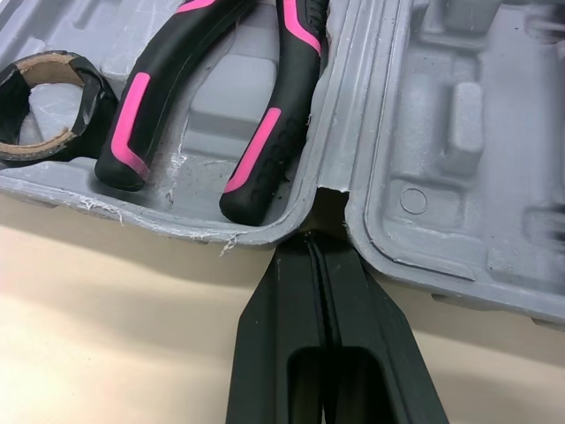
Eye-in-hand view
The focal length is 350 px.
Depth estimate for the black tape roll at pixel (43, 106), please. 109mm.
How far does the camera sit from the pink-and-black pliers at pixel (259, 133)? 94mm.
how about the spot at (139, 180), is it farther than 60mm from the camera Yes.
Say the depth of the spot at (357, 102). 90mm.
